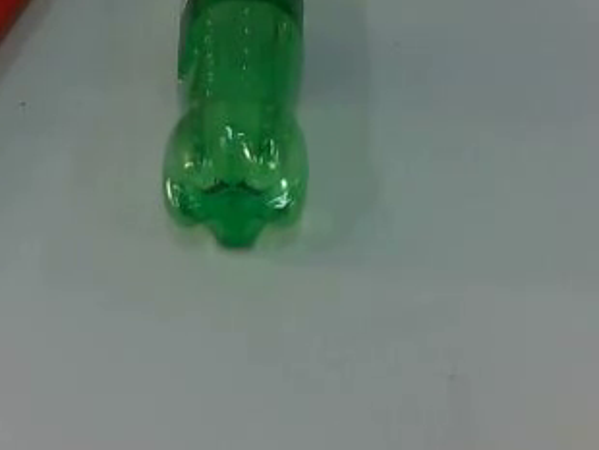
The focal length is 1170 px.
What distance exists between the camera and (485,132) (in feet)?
1.822

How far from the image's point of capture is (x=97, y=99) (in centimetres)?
56.5

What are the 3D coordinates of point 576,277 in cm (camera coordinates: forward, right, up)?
(50.0, 11.3, -2.2)

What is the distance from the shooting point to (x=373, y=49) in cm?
59.3

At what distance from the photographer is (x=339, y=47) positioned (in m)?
0.593

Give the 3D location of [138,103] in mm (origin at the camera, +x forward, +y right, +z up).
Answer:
(563, -77, 59)

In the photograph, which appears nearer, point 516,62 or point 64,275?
point 64,275

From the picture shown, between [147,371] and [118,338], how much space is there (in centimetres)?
2.0

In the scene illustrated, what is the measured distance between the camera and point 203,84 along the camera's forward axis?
50.1cm

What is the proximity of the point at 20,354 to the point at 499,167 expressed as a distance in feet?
0.749

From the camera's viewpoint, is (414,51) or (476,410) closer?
(476,410)

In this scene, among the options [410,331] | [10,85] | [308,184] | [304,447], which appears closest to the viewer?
[304,447]

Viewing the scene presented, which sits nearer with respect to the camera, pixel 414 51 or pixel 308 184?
pixel 308 184

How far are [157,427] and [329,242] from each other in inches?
4.56

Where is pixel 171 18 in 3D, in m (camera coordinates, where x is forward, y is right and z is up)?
(0.606, -0.066, 0.107)

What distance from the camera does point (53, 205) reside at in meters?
0.518

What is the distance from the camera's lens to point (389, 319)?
18.97 inches

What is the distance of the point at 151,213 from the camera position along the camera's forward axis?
51.7 cm

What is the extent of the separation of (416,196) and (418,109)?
56mm

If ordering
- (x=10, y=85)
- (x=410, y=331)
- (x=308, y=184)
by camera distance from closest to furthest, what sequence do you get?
(x=410, y=331) → (x=308, y=184) → (x=10, y=85)

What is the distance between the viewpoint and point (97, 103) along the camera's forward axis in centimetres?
56.3

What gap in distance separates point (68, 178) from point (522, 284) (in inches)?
8.04

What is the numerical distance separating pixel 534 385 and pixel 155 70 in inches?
9.50
